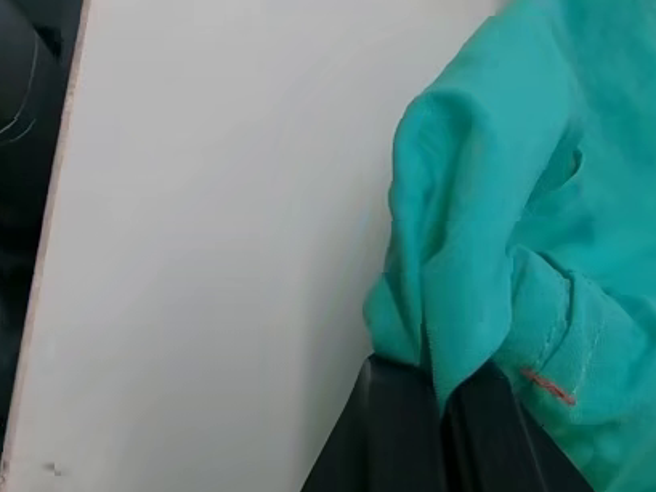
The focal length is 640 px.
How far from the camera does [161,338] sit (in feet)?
0.526

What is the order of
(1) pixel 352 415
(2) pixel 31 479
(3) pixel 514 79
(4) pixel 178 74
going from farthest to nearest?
(4) pixel 178 74, (2) pixel 31 479, (3) pixel 514 79, (1) pixel 352 415

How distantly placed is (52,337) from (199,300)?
36 millimetres

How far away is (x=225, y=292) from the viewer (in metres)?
0.168

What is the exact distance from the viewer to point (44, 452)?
0.471 ft

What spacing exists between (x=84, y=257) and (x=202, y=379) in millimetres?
44

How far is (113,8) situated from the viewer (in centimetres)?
20.0

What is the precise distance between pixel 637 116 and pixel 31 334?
0.164 metres

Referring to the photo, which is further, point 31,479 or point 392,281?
point 31,479

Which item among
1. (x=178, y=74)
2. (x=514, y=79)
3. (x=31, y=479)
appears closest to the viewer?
(x=514, y=79)

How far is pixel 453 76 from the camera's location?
0.098 m

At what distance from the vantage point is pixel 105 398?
5.96 inches

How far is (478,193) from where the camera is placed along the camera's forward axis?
0.286 ft

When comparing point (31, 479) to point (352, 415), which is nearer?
point (352, 415)

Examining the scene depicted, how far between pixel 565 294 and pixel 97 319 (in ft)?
0.371

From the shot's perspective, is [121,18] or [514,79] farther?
[121,18]

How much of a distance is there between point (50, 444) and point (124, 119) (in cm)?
9.1

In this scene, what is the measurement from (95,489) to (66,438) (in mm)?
14

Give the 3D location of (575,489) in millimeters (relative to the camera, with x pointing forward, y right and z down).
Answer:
(65, 27, 26)

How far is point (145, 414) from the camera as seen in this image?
15.2 centimetres

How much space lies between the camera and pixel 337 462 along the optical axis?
6.7 cm

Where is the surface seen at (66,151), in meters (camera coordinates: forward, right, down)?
(0.177, -0.071, -0.025)

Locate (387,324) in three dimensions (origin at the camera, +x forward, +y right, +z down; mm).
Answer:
(82, 8, 10)
